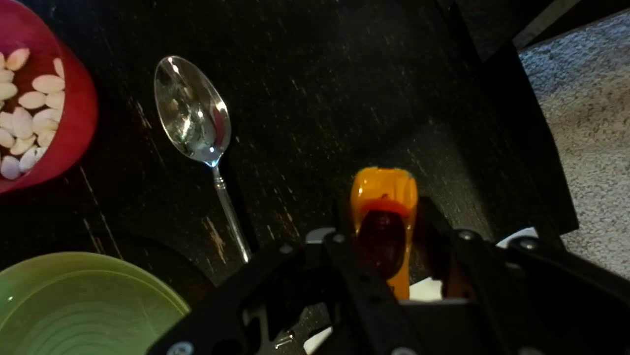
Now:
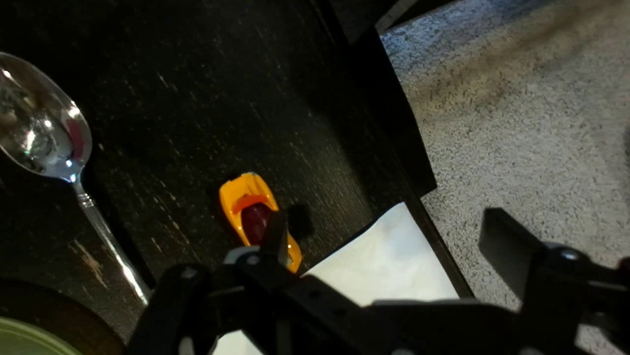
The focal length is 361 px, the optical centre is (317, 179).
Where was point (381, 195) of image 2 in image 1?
[506, 217]
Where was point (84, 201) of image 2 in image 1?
[219, 184]
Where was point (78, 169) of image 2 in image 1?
[218, 155]
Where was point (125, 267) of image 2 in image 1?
[242, 248]
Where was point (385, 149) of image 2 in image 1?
[514, 164]
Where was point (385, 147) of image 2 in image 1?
[514, 163]
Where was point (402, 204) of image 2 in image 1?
[531, 229]
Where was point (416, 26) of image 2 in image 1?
[564, 43]
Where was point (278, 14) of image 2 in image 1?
[408, 22]
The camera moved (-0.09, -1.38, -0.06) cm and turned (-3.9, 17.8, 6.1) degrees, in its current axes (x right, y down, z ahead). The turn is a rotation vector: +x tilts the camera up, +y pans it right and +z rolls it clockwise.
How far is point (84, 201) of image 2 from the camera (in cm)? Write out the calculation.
In image 1: (219, 184)
Lens distortion: small
Corrected for the turn = (219, 184) rotated by (3.9, -17.8, -6.1) degrees = (83, 177)
Disparity in y = 177 − 201 = -24 px
Pixels from centre = 177 − 179 = -2 px
Depth = (focal length × move down − pixels from centre × move ahead) ÷ disparity = (361 × (-1.38) − (-2) × (-0.06)) ÷ (-24) = (-498.18 − 0.12) ÷ (-24) = -498.3 ÷ (-24) = 20.8 cm
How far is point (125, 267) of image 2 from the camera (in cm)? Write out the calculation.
In image 1: (242, 248)
Lens distortion: small
Corrected for the turn = (242, 248) rotated by (3.9, -17.8, -6.1) degrees = (122, 244)
Disparity in y = 244 − 267 = -23 px
Pixels from centre = 244 − 179 = 65 px
Depth = (focal length × move down − pixels from centre × move ahead) ÷ disparity = (361 × (-1.38) − 65 × (-0.06)) ÷ (-23) = (-498.18 − (-3.9)) ÷ (-23) = -494.28 ÷ (-23) = 21.5 cm
